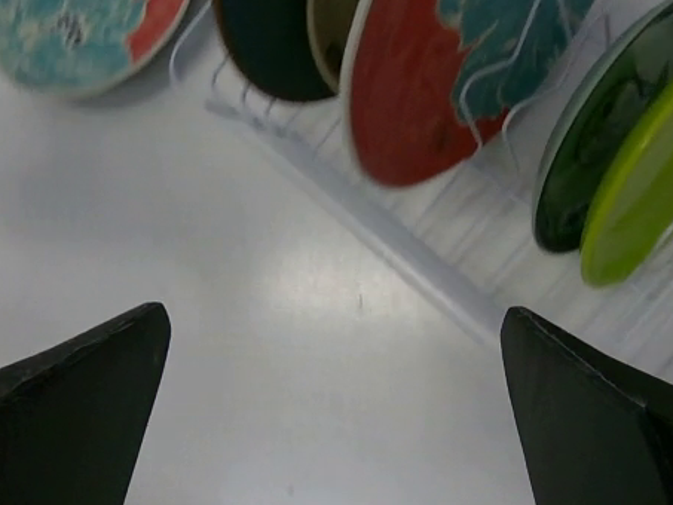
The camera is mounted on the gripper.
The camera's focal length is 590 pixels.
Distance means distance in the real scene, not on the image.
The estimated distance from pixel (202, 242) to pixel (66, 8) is 0.235 meters.
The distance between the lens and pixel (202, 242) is 0.447 meters.
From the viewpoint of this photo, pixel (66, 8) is 0.486 meters away.
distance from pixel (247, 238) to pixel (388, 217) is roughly 0.108 meters
